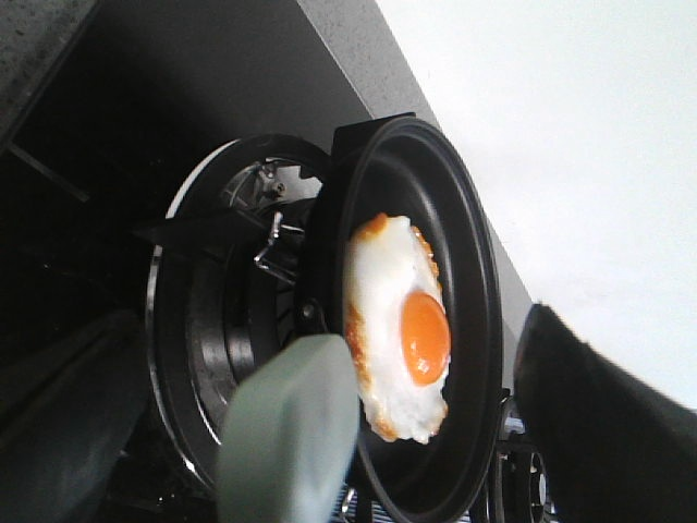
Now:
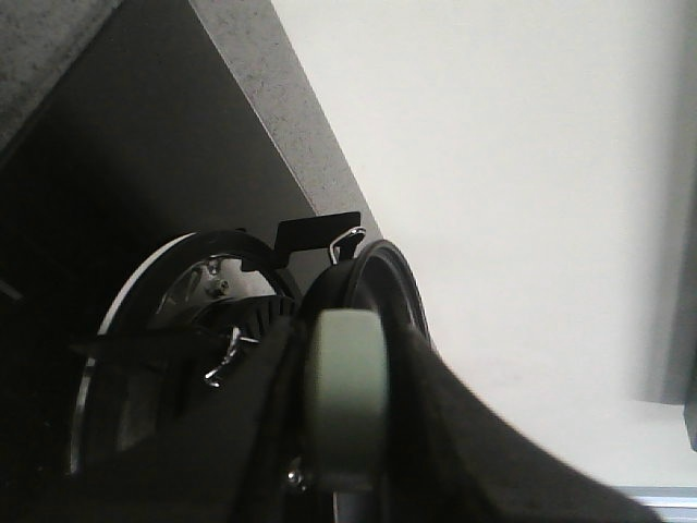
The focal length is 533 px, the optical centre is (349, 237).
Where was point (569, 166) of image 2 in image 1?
[658, 56]
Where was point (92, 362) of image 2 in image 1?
[158, 251]
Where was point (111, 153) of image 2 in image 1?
[163, 58]
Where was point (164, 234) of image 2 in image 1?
[223, 140]
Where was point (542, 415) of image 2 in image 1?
[629, 334]
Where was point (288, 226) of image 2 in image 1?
[343, 130]
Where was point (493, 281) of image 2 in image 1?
[573, 192]
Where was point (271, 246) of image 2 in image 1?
[328, 152]
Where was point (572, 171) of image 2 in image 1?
[662, 62]
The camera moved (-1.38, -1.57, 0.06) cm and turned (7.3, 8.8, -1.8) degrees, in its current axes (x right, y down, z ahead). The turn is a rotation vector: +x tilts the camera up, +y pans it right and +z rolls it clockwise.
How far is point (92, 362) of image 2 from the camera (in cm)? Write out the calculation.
Same point in image 1: (158, 251)
Lens distortion: small
With the camera's turn undone = (158, 251) rotated by (-7.3, -8.8, 1.8) degrees = (55, 315)
Parallax in y = 315 - 362 = -47 px
Pixels from centre = 315 - 237 = 78 px
Depth = (focal length × move down - pixels from centre × move ahead) / parallax = (533 × (-1.57) - 78 × 0.06) / (-47) = (-836.81 - 4.68) / (-47) = -841.49 / (-47) = 17.9 cm
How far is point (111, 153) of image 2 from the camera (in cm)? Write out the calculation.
Same point in image 1: (163, 58)
Lens distortion: small
With the camera's turn undone = (163, 58) rotated by (-7.3, -8.8, 1.8) degrees = (79, 115)
Parallax in y = 115 - 153 = -38 px
Pixels from centre = 115 - 237 = -122 px
Depth = (focal length × move down - pixels from centre × move ahead) / parallax = (533 × (-1.57) - (-122) × 0.06) / (-38) = (-836.81 - (-7.32)) / (-38) = -829.49 / (-38) = 21.8 cm
